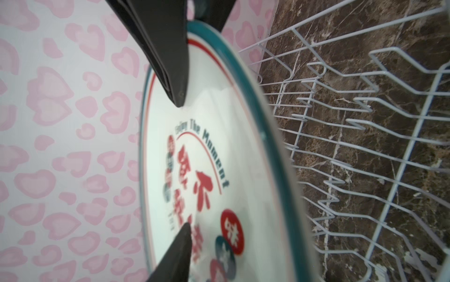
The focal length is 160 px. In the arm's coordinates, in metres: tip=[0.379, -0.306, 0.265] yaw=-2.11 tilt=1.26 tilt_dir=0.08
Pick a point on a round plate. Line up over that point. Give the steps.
Round plate: at (213, 133)
Where the gripper would land: (220, 230)
Gap right in the picture ≈ 0.032 m, ignoring height (the point only appears left of the landing spot because of the viewpoint)
Gap up in the picture ≈ 0.041 m
Picture right, in the arm's axes = (cos(yaw), sin(yaw)) = (cos(-2.11), sin(-2.11)) = (-0.513, -0.858)
Picture up, in the arm's axes = (-sin(yaw), cos(yaw)) = (0.858, -0.513)
Move = gap right × picture right + gap up × picture up = 0.032 × (-0.513, -0.858) + 0.041 × (0.858, -0.513) = (0.019, -0.048) m
New position = tip + move = (0.379, -0.306) + (0.019, -0.048) = (0.398, -0.354) m
Distance to move = √(0.019² + (-0.048)²) = 0.052 m
Lined up already (within 0.02 m)? 0.052 ≥ 0.02, so no
